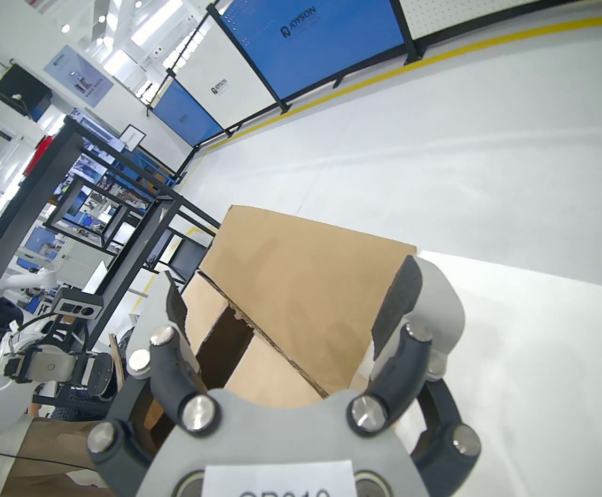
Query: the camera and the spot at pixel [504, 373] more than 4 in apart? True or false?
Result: true
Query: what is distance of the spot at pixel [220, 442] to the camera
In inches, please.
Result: Its depth is about 2.1 in.
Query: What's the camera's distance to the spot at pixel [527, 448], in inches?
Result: Depth: 6.8 in.
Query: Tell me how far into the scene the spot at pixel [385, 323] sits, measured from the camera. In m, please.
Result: Looks like 0.088 m.
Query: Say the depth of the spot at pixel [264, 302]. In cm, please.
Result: It's 21.9 cm away.
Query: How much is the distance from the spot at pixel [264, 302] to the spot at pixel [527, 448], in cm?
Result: It comes to 26.7 cm.
